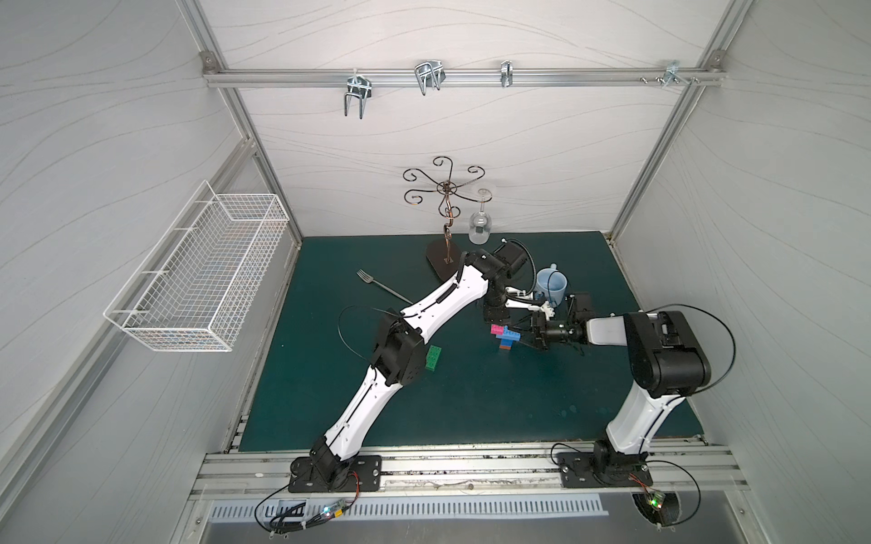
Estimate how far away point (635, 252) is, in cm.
119.7
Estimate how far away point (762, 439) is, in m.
0.71
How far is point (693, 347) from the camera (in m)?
0.53
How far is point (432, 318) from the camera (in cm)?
59.4
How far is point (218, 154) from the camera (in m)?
0.82
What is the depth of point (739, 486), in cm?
74.6
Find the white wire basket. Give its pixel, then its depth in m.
(198, 284), 0.699 m
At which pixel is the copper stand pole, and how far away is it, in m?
(447, 190), 0.916 m
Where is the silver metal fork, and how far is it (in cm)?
(365, 276), 113.3 cm
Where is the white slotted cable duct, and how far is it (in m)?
(277, 509), 0.717 m
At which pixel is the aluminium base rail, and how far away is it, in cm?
(679, 465), 68.1 cm
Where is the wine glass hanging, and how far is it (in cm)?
(480, 226), 100.1 cm
